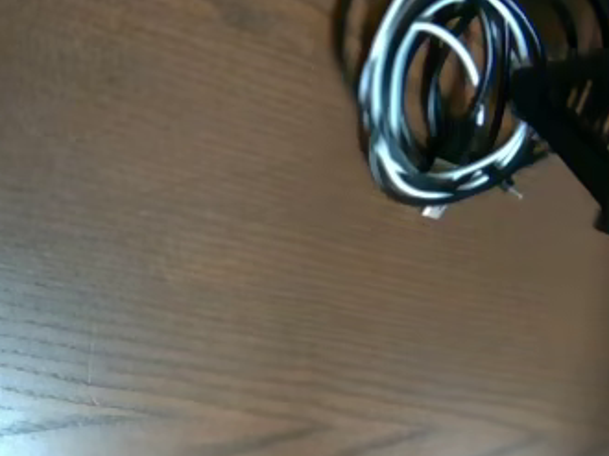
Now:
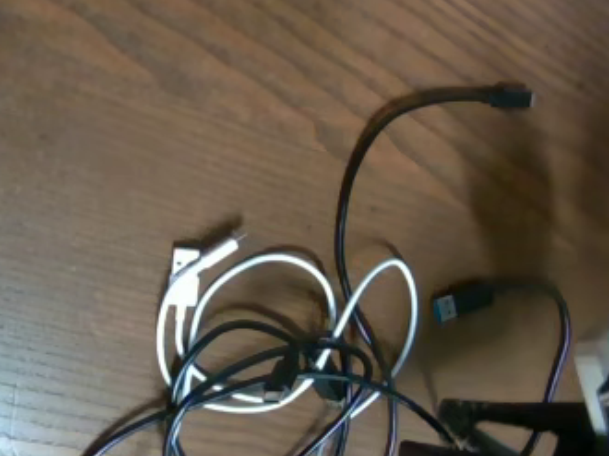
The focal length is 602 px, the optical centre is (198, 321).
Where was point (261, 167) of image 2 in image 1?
[324, 100]
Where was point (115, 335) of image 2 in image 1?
[185, 279]
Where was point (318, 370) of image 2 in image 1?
moved
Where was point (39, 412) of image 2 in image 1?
[114, 358]
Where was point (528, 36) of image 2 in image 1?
out of view
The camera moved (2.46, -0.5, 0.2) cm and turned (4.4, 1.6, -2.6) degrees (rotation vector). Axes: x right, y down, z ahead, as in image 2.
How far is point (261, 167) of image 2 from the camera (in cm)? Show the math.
In image 1: (324, 100)
Lens distortion: small
Without the rotation = (324, 100) rotated by (-4.4, -1.6, 2.6) degrees = (312, 157)
Disparity in x = 312 − 261 = 51 px
Pixels from centre = 312 − 198 = 114 px
Depth = (focal length × move right − pixels from centre × move ahead) / disparity = (602 × 2.46 − 114 × 0.2) / 51 = (1480.92 − 22.8) / 51 = 1458.12 / 51 = 28.6 cm
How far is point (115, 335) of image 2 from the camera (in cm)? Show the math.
In image 1: (185, 279)
Lens distortion: small
Without the rotation = (185, 279) rotated by (-4.4, -1.6, 2.6) degrees = (169, 324)
Disparity in x = 169 − 115 = 54 px
Pixels from centre = 169 − 198 = -29 px
Depth = (focal length × move right − pixels from centre × move ahead) / disparity = (602 × 2.46 − (-29) × 0.2) / 54 = (1480.92 − (-5.8)) / 54 = 1486.72 / 54 = 27.5 cm
